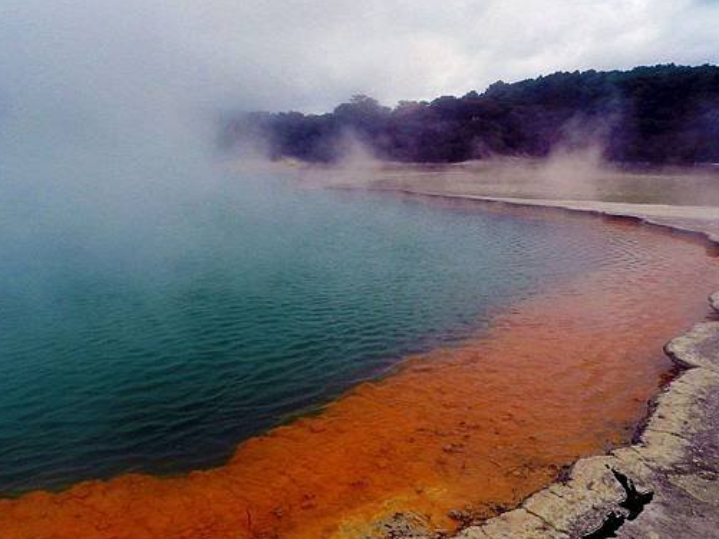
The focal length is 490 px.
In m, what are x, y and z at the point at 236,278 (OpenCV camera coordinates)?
(-4.67, 0.34, 18.25)

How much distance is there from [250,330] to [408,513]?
7.79m

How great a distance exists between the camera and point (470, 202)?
132ft

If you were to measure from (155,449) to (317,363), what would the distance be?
4.15 m

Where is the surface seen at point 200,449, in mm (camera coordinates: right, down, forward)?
(-2738, 3081, 8389)

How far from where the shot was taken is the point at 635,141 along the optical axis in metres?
71.3

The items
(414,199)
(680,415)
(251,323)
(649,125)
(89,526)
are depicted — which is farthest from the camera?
(649,125)

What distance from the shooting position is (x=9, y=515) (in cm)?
677

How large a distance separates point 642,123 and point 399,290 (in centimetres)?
7266

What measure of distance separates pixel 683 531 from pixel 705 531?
22 centimetres

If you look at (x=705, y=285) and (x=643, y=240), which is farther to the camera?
(x=643, y=240)

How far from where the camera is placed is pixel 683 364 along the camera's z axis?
33.0ft

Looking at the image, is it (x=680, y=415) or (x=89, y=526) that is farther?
(x=680, y=415)

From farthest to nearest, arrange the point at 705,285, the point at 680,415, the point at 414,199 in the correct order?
the point at 414,199 > the point at 705,285 > the point at 680,415

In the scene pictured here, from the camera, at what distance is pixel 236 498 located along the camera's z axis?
7.07 metres

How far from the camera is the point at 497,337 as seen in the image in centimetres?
1305

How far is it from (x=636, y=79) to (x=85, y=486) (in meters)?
94.3

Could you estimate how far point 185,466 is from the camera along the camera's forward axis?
793cm

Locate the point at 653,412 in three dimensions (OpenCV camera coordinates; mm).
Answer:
(4841, 2345, 8287)

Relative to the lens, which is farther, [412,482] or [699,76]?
[699,76]

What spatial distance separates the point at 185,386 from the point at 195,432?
1.78m

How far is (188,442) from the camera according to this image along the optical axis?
28.1 feet

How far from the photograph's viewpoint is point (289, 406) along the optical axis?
9.79 meters
